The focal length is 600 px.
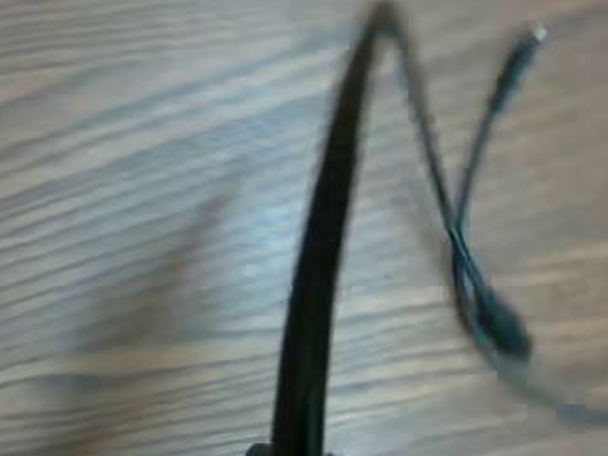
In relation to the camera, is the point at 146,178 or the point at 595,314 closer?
the point at 146,178

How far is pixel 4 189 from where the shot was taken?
245mm

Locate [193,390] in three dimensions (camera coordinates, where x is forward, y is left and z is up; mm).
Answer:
(255, 48, -70)

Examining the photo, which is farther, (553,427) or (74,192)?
(553,427)

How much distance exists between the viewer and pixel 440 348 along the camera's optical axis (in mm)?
275

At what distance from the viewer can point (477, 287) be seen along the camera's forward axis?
280 mm

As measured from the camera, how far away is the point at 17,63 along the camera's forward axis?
249 mm

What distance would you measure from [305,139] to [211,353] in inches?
4.04

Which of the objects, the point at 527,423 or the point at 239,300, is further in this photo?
the point at 527,423

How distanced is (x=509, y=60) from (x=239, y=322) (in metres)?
0.175

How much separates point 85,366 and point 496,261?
0.190m

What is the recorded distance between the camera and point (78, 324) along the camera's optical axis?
0.812ft

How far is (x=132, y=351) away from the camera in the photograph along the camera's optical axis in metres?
0.251

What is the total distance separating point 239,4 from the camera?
26.7 centimetres

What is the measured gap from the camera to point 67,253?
0.248m

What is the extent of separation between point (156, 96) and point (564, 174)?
0.632 feet

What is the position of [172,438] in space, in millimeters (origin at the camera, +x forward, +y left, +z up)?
(252, 57, -91)

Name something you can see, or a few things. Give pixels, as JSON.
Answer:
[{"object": "thin black cable", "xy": [318, 248]}]
